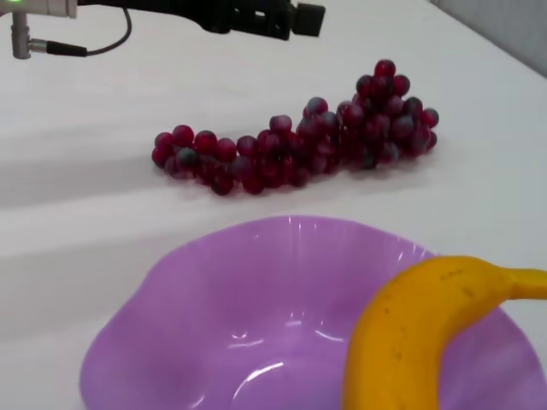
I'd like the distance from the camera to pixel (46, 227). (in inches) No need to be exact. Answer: Roughly 14 inches from the viewpoint.
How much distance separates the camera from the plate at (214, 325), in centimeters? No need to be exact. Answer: The plate at (214, 325) sits about 29 centimeters away.
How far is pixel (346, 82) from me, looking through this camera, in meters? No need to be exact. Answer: That's 0.56 meters.
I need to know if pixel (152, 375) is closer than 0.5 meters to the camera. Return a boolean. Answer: true
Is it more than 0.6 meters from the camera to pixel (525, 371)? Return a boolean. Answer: false
